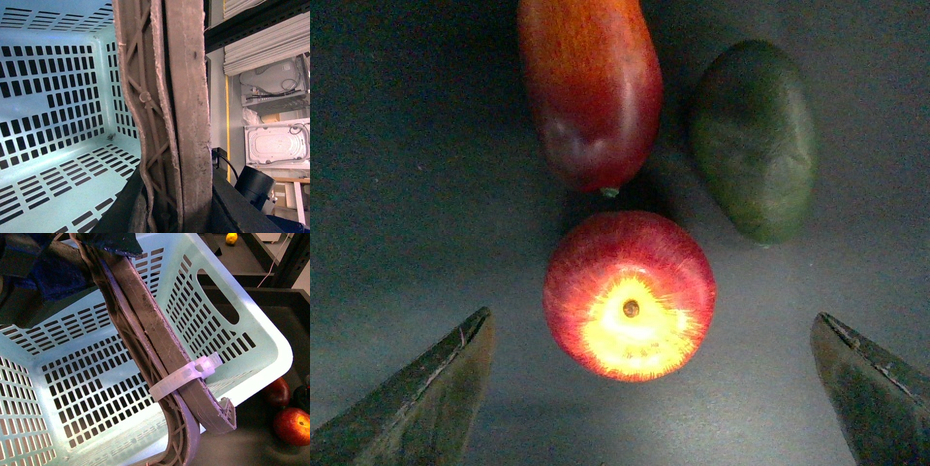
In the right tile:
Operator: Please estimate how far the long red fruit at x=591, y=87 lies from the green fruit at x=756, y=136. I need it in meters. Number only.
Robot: 0.072
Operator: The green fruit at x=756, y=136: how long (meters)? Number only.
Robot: 0.094
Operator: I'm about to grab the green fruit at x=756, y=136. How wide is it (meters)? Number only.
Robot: 0.052
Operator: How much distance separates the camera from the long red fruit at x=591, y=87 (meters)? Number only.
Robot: 0.158
